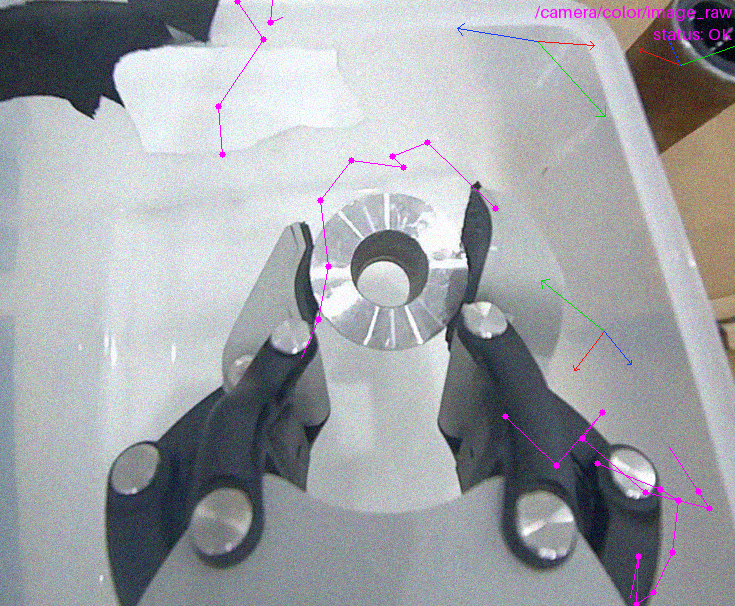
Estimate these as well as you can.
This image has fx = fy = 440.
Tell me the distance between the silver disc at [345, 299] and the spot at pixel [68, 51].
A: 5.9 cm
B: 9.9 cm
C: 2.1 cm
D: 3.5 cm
B
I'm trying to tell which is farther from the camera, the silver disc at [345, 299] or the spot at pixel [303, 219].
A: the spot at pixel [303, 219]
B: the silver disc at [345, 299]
A
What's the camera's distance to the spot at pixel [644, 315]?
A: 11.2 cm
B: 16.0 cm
A
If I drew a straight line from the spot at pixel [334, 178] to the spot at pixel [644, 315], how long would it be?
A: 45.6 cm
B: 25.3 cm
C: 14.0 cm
C
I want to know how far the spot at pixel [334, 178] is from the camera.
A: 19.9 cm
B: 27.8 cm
A
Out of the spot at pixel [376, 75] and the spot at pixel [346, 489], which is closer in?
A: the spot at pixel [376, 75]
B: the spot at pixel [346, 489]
A
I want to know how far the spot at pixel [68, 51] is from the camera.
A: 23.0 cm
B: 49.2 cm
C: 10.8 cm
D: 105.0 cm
C
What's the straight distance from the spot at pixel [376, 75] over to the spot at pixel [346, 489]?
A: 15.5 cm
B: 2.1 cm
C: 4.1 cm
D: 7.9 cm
A
